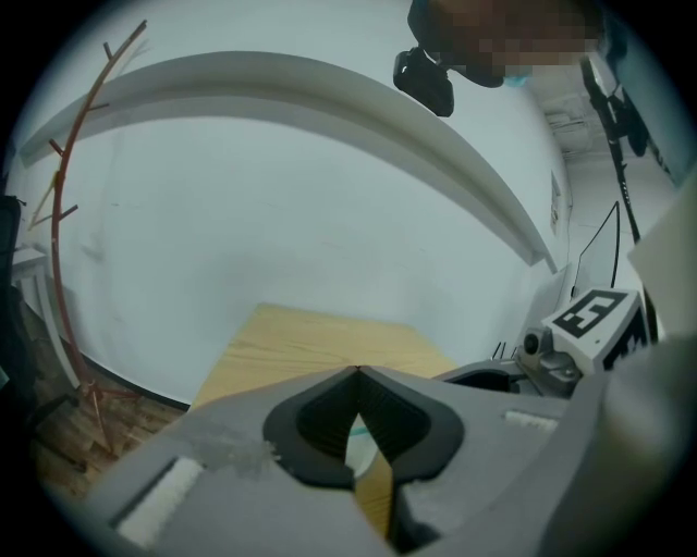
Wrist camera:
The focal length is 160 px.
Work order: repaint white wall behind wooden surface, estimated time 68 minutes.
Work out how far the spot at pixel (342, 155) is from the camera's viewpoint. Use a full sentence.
Relative to the camera, the spot at pixel (342, 155) sits at a depth of 17.6 inches.
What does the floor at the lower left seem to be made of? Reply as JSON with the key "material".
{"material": "wood"}
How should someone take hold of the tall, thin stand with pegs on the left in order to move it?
Grip the main pole and keep it upright.
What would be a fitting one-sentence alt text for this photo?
A fisheye view past a gripper's black-padded jaws toward a light wooden surface and a plain white wall.
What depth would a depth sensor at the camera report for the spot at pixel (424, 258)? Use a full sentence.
From the lens, the spot at pixel (424, 258) is about 24.5 inches away.
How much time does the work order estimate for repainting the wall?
The work order estimates 68 minutes for repainting the wall.
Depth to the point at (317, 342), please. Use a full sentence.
By my estimate, the point at (317, 342) is 15.0 inches from the camera.
